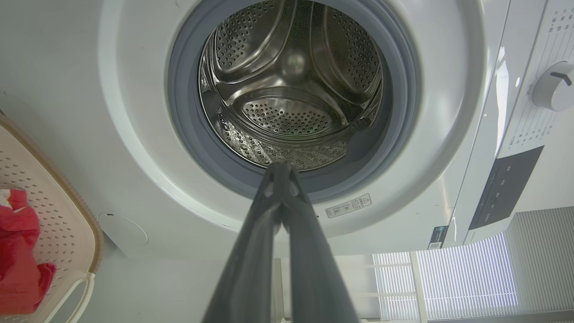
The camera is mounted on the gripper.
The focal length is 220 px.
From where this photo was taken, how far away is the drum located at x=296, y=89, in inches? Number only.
27
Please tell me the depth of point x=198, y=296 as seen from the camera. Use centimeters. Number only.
83
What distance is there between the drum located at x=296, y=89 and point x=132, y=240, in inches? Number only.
23
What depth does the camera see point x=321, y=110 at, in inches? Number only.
28
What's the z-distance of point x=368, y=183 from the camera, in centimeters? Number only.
37
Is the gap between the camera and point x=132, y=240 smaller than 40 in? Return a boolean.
True
